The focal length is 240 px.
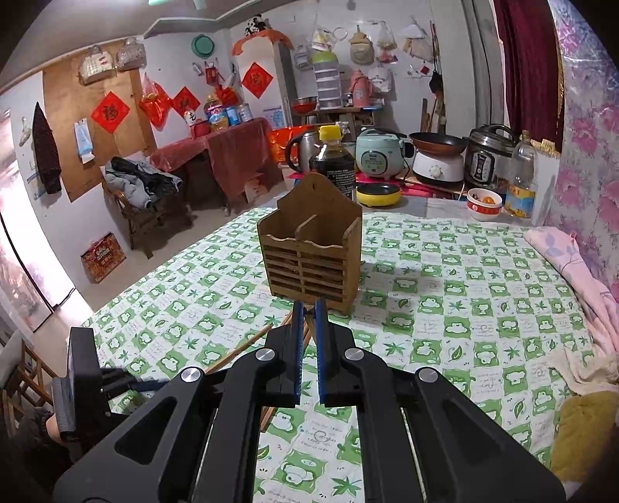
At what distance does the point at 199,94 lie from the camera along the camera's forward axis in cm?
226.5

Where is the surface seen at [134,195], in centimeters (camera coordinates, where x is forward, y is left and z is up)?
(143.5, 135.5, 40.0)

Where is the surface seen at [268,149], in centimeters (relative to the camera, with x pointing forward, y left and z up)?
(217.7, 41.1, 96.6)

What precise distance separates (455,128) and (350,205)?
2.153 meters

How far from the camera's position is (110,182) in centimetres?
139.7

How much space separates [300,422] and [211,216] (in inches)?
87.26

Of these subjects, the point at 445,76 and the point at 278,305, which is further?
the point at 445,76

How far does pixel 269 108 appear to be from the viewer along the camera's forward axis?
2266 millimetres

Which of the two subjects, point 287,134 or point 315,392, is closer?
point 315,392

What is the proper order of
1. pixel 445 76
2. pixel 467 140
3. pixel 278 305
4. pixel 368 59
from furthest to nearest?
pixel 368 59 → pixel 445 76 → pixel 467 140 → pixel 278 305

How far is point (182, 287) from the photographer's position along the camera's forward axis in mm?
450

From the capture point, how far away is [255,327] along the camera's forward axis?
0.348 m

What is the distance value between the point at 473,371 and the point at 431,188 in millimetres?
800

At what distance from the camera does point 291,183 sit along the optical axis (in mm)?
2208

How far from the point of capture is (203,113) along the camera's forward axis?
1650 millimetres

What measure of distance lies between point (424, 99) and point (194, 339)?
101.02 inches

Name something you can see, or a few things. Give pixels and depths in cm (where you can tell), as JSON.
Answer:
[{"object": "dark sauce bottle", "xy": [332, 163], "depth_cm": 33.8}, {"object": "brown slatted wooden utensil holder", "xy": [311, 257], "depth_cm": 33.7}, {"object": "pink cloth", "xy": [572, 263]}, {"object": "bowl", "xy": [483, 201], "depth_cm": 59.4}]

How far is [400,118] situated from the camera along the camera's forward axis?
81.75 inches
